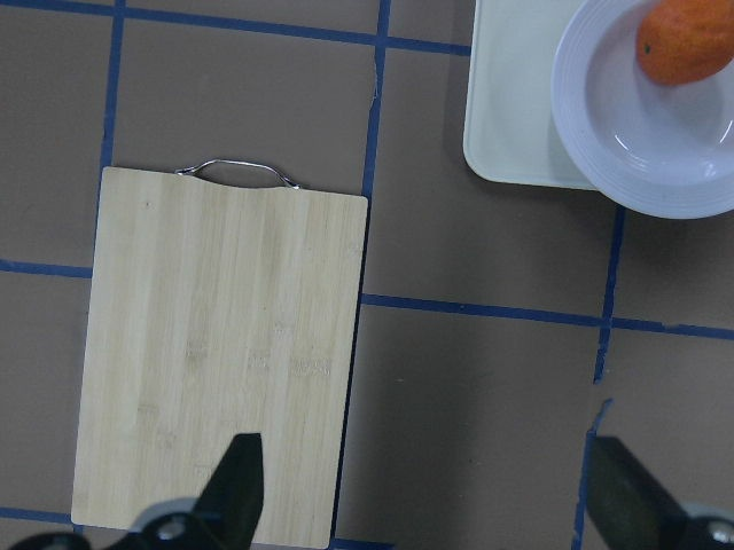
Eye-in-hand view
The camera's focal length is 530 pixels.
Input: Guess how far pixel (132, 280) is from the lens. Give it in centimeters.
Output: 50.0 cm
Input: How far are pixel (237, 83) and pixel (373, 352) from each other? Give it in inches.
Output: 11.2 in
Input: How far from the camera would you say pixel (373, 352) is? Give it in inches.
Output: 20.2 in
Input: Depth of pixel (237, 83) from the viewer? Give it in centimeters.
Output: 49.7 cm
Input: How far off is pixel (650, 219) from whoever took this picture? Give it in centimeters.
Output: 50.8 cm
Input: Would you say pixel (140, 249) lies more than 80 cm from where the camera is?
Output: Nope
